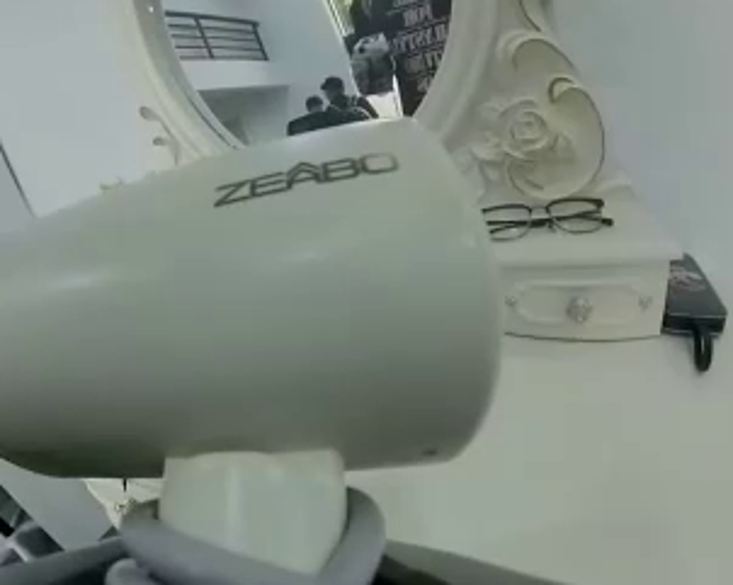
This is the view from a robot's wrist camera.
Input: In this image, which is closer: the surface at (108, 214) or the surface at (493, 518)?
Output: surface at (108, 214)
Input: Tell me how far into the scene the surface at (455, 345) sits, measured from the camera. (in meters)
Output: 0.070
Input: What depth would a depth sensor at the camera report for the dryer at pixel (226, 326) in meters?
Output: 0.063
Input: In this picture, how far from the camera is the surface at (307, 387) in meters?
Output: 0.067
